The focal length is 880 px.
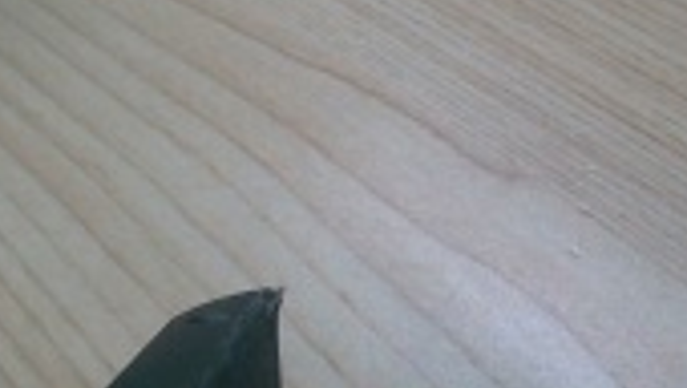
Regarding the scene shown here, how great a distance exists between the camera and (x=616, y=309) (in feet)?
0.419

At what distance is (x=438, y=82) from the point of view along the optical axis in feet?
0.527

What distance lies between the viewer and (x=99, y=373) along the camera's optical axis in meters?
0.146

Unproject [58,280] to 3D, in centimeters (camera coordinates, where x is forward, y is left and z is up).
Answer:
(15.9, 4.8, -1.5)

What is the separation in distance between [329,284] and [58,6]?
95 millimetres

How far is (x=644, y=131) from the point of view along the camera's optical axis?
143 millimetres

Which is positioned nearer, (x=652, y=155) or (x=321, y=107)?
(x=652, y=155)

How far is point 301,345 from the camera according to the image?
13.9cm

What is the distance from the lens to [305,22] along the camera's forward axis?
17.8 centimetres

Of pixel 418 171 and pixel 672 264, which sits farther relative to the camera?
pixel 418 171

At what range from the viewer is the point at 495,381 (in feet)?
0.415

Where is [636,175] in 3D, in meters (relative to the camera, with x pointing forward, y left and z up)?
(0.139, -0.048, 0.003)

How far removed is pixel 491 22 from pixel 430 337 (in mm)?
64

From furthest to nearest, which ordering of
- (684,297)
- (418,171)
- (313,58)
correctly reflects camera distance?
(313,58) → (418,171) → (684,297)

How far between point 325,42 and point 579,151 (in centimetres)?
5.5

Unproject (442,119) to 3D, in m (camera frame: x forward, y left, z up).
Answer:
(0.156, -0.018, 0.013)

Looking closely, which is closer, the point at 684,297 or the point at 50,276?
the point at 684,297

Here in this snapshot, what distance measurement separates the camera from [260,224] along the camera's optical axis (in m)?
0.154

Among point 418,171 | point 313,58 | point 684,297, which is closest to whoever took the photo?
point 684,297

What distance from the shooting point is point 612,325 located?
0.126m

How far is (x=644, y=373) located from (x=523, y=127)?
1.94 inches

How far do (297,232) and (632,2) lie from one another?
74 mm

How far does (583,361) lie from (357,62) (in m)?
0.073
